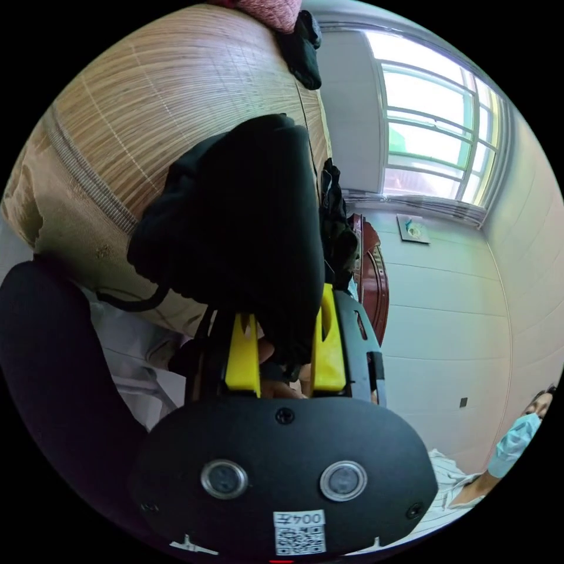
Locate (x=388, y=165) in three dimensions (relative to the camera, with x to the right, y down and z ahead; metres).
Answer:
(1.600, -1.907, 1.851)

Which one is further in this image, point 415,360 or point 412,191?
point 412,191

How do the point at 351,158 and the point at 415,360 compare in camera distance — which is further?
the point at 351,158

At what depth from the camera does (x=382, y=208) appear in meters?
2.484

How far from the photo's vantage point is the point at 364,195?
2375 mm

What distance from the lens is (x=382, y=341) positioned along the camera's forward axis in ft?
5.415

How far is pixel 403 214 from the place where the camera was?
2320mm

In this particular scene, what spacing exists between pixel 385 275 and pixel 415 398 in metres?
1.563

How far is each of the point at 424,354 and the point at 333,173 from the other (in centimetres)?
211.1

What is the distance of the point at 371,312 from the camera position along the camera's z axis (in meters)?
1.734

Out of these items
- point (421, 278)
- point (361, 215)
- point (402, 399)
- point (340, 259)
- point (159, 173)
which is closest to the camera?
point (159, 173)

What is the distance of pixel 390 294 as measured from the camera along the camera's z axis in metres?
1.854

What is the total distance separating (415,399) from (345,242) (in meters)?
1.935

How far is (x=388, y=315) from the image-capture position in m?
1.757

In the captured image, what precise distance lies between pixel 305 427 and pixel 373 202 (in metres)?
3.239

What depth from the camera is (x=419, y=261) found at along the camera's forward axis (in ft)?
6.242

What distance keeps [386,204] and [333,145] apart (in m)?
1.364

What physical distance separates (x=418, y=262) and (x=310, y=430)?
2.697m

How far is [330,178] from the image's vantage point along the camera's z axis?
0.905m

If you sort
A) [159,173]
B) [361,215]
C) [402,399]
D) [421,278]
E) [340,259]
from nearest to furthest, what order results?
[159,173] < [340,259] < [402,399] < [421,278] < [361,215]

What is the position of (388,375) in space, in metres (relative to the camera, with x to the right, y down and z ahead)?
(1.144, 0.970, 1.479)

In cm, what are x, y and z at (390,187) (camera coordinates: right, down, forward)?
(182.1, -173.6, 219.1)

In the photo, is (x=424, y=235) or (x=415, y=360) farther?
(x=424, y=235)
